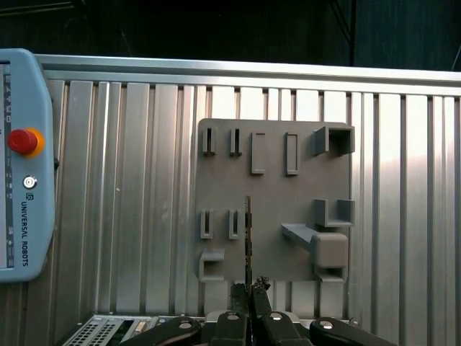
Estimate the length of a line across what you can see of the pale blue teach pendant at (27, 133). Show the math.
Real span ≈ 28.5 cm
Opposite edges: (27, 51), (27, 280)
Span in the image = 280 - 51 = 229 px
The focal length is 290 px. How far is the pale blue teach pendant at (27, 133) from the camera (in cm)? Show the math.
Distance = focal length · real span / span in the image = 290 · 28.5 / 229 = 36.1 cm
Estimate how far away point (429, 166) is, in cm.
40.0
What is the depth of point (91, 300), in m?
0.38
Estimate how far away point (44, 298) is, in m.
0.37
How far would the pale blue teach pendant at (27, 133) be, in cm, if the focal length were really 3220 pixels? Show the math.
Distance = focal length · real span / span in the image = 3220 · 28.5 / 229 = 400.7 cm
